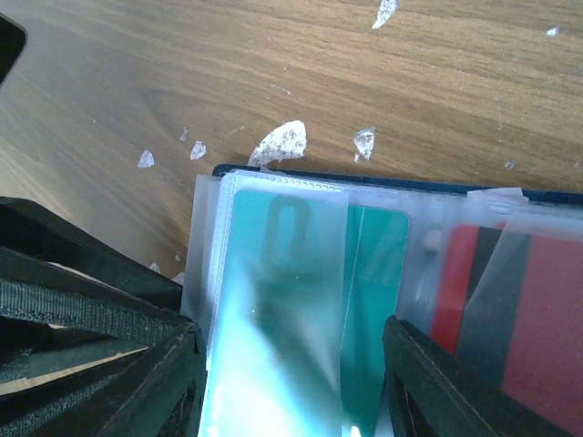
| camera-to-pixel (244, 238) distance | 0.11 metres |
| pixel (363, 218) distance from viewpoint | 0.09 metres |
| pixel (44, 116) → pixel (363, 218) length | 0.22 metres |
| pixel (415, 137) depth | 0.10 metres |
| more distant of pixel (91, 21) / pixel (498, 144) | pixel (91, 21) |
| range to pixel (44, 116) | 0.22 metres |
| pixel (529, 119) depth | 0.08 metres |
